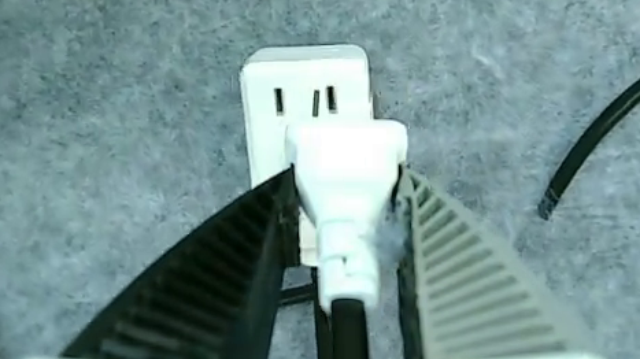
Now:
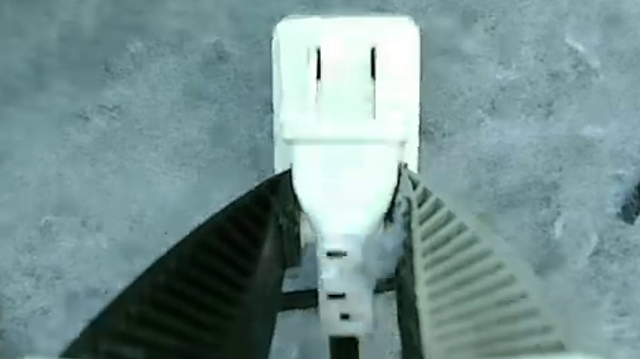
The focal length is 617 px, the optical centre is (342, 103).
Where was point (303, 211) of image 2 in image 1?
moved
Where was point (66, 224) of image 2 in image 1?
[53, 243]
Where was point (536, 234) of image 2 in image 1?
hidden
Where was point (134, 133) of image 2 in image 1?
[107, 157]
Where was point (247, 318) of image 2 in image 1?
on the gripper
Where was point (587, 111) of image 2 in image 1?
[501, 118]
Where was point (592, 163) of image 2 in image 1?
[513, 166]
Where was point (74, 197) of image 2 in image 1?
[57, 219]
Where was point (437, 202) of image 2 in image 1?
on the gripper
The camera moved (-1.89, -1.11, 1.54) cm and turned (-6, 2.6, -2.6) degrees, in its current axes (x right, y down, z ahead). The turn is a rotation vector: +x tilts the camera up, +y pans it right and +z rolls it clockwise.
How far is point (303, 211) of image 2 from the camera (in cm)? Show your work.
In image 1: it moved, so can't triangulate
Estimated depth ≈ 12.0 cm
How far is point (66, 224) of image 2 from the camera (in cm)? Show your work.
In image 1: (53, 243)
Lens distortion: small
With the camera's turn undone = (53, 243) rotated by (6, -2.6, 2.6) degrees = (19, 165)
Parallax in y = 165 - 224 = -59 px
Pixels from centre = 165 - 103 = 62 px
Depth = (focal length × move down - pixels from centre × move ahead) / parallax = (617 × (-1.11) - 62 × 1.54) / (-59) = (-684.87 - 95.48) / (-59) = -780.35 / (-59) = 13.2 cm
